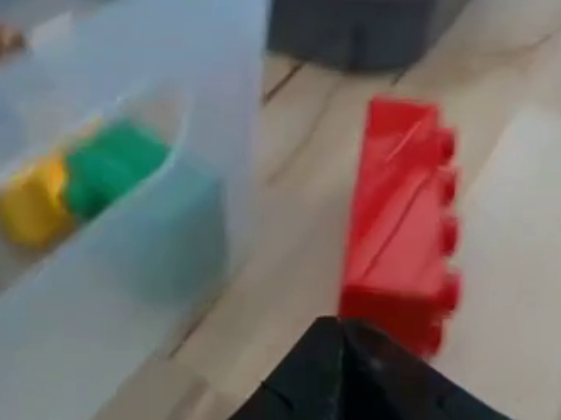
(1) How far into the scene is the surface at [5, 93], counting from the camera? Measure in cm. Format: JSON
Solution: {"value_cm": 6.5}
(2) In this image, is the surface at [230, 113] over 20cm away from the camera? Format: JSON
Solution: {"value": false}
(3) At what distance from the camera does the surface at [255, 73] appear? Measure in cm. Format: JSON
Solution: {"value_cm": 10.7}
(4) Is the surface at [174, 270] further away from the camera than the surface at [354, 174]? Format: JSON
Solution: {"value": false}
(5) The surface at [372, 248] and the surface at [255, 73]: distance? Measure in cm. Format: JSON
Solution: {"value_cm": 4.1}
